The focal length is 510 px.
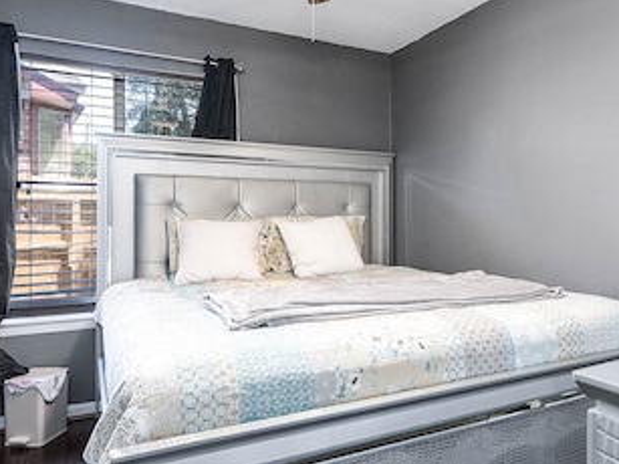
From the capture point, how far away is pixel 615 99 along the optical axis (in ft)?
7.11

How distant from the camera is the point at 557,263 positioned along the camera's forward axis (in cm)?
251

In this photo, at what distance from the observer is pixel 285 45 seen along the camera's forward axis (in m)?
3.60

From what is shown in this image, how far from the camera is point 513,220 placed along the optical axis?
2787 mm

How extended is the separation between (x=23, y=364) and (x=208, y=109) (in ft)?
5.82

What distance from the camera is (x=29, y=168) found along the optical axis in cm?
315

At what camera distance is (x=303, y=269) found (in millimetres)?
2941

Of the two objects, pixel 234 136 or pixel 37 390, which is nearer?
pixel 37 390

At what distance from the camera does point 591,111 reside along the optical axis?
2.28 m

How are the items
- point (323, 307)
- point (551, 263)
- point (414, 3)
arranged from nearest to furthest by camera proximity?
point (323, 307) → point (551, 263) → point (414, 3)

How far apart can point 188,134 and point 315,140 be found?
874 millimetres

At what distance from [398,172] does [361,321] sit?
242 centimetres

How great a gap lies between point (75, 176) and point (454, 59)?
2.46 meters

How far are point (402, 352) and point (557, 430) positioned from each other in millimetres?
652

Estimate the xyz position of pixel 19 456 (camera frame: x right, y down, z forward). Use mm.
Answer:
(-1339, 1051, 2621)

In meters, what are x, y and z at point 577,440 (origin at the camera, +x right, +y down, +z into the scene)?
(0.92, 0.71, 1.68)

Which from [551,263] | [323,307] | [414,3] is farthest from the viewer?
[414,3]

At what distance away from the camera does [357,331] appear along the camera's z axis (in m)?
1.54

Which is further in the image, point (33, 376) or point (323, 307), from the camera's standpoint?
point (33, 376)

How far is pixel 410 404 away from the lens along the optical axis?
4.78 ft

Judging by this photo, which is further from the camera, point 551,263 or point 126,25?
point 126,25

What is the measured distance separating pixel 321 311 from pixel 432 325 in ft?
1.17

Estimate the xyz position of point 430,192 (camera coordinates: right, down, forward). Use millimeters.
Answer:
(858, -276, 3484)
